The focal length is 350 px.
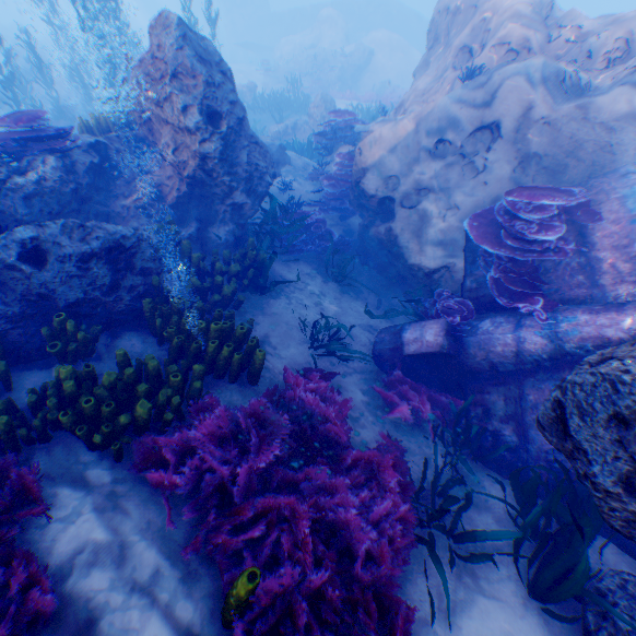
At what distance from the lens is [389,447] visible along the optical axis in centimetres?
501

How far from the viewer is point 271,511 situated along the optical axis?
128 inches

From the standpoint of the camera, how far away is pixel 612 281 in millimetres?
4774

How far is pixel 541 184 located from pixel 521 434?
4.88m

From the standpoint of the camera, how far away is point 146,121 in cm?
742

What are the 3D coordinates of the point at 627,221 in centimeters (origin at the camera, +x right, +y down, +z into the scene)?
(425, -133, 493)

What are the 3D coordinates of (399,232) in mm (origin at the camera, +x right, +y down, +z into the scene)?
(1737, -1850, 7543)

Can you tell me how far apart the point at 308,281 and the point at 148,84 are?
505 cm

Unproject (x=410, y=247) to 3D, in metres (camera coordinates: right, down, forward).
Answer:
(1.93, -1.49, 7.39)

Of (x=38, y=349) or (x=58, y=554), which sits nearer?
(x=58, y=554)

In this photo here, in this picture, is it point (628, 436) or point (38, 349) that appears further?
point (38, 349)

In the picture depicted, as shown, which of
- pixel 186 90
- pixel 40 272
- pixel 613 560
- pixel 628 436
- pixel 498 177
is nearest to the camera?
pixel 628 436

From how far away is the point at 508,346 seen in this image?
17.2 feet

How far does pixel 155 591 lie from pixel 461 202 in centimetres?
755

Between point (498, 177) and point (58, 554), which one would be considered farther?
point (498, 177)

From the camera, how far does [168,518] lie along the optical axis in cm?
323

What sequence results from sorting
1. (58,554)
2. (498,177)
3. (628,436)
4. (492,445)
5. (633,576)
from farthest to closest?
(498,177) → (492,445) → (633,576) → (58,554) → (628,436)

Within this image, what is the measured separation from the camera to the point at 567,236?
5429 mm

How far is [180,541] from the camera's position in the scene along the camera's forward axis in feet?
10.4

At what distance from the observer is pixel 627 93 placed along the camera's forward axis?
5.94m

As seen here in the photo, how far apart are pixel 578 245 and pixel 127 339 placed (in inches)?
272

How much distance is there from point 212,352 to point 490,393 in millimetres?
4178

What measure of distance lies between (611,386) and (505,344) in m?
2.51
